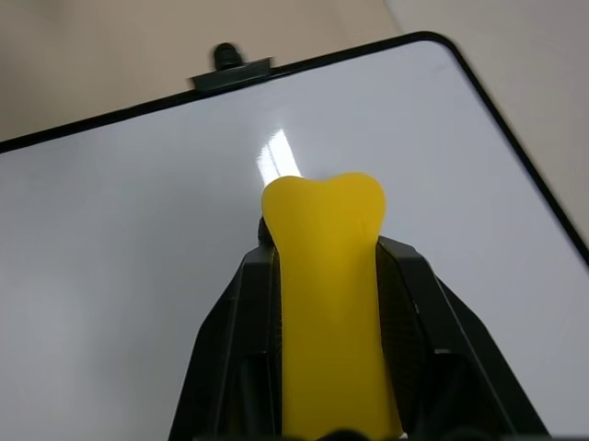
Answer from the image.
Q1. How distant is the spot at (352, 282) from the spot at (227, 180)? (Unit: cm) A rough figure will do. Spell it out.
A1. Five centimetres.

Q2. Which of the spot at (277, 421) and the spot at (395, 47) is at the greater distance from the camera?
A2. The spot at (395, 47).

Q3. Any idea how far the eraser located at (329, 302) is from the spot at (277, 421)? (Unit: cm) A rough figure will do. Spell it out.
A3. Three centimetres.

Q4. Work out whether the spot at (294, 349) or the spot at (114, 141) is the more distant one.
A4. The spot at (114, 141).

